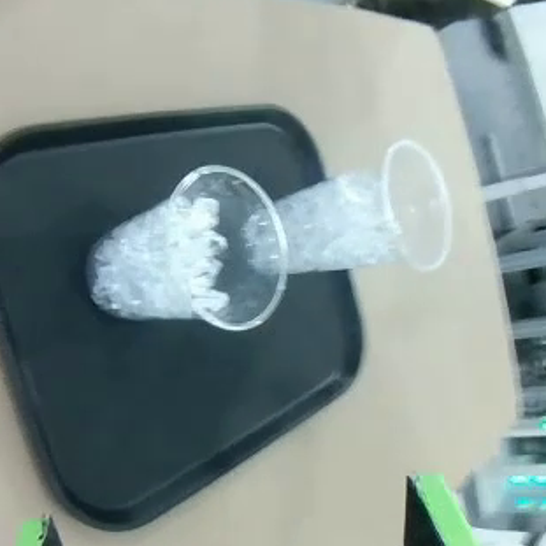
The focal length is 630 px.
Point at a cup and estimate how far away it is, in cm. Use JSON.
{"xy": [174, 262], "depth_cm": 33.5}
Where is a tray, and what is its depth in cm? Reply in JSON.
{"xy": [139, 411], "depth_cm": 42.5}
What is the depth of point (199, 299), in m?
0.370
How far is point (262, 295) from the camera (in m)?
0.369
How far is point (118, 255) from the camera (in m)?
0.370
